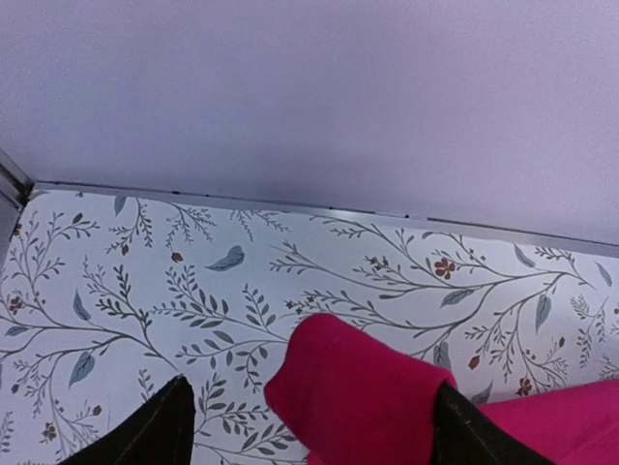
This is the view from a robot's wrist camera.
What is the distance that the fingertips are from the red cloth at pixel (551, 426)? 8.2 in, roughly.
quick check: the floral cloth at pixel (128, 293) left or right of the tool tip Left for the floral cloth at pixel (128, 293).
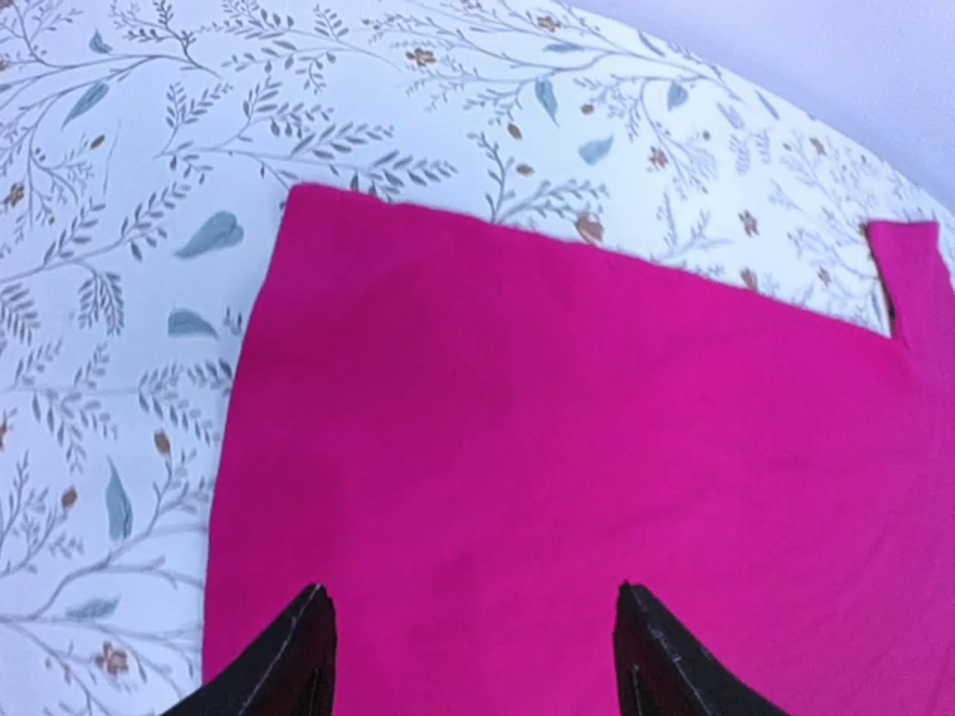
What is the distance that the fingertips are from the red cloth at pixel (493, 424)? 4.4 in, roughly.
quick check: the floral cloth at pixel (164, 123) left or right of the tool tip Left for the floral cloth at pixel (164, 123).
